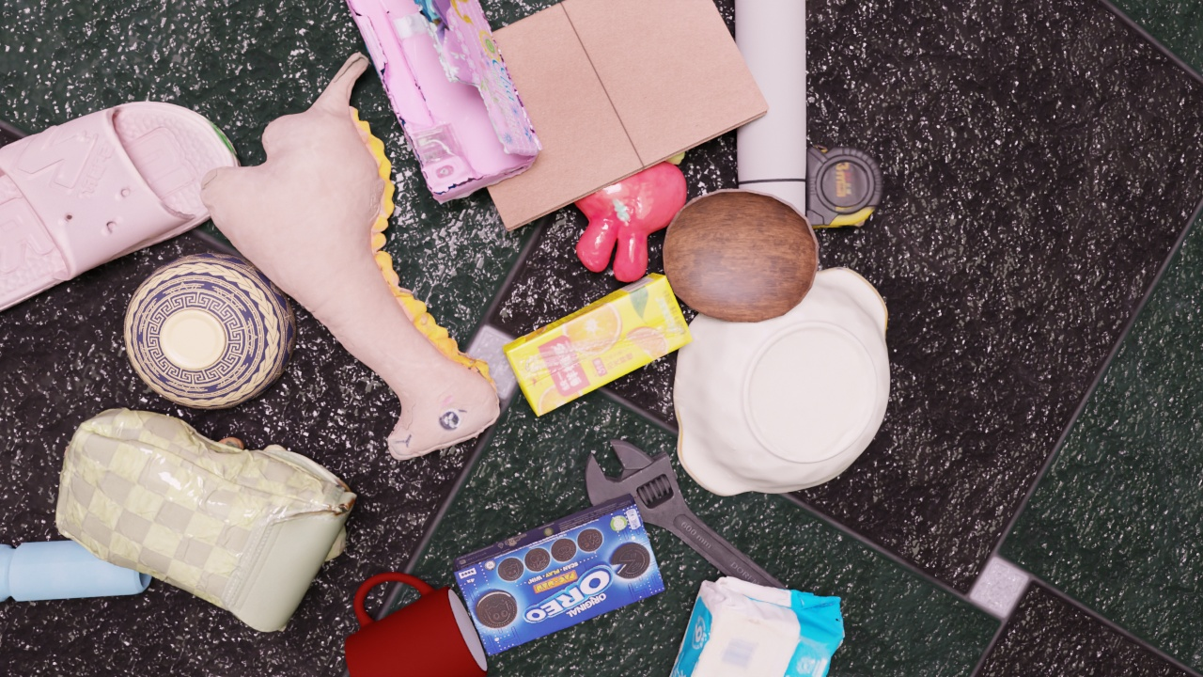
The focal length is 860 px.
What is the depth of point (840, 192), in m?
0.668
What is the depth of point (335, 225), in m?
0.588
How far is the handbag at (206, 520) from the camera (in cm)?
59.0
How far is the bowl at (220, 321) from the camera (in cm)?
60.0
